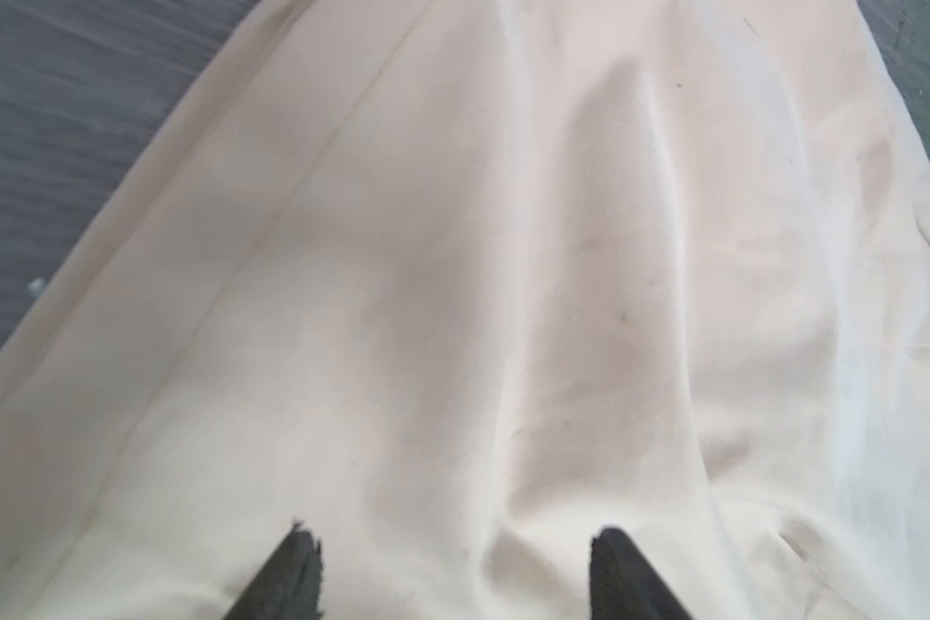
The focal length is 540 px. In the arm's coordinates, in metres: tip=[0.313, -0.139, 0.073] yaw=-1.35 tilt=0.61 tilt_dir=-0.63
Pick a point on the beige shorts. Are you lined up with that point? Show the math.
Beige shorts: at (493, 213)
Spot straight below the gripper: (343, 446)
Error right in the picture ≈ 0.040 m
Error up in the picture ≈ 0.058 m
Picture right, in the arm's axes = (cos(yaw), sin(yaw)) = (cos(-1.35), sin(-1.35)) = (0.219, -0.976)
Picture up, in the arm's axes = (-sin(yaw), cos(yaw)) = (0.976, 0.219)
Move = error right × picture right + error up × picture up = 0.040 × (0.219, -0.976) + 0.058 × (0.976, 0.219) = (0.065, -0.026) m
Target = tip + move = (0.313, -0.139) + (0.065, -0.026) = (0.378, -0.165) m
Distance to move = √(0.065² + (-0.026)²) = 0.070 m
Lined up (within 0.02 m)? 0.070 ≥ 0.02, so no
